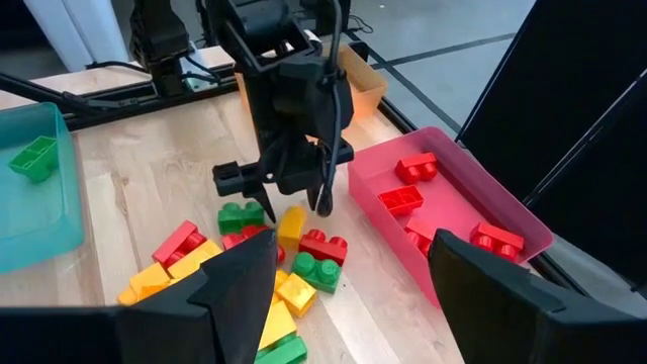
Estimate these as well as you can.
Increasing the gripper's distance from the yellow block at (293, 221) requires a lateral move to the right.
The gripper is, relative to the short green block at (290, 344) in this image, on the right.
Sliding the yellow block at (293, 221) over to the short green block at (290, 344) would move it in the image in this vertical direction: down.
